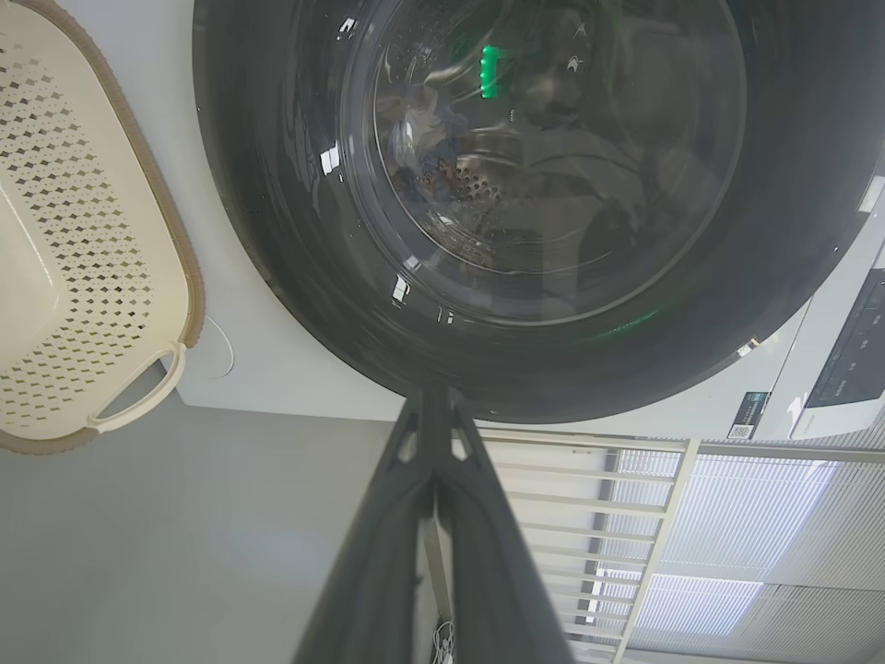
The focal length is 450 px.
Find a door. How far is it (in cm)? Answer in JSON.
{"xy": [299, 230], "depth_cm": 35.4}
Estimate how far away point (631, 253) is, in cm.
35.5
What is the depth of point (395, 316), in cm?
39.3
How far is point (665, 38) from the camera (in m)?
0.288
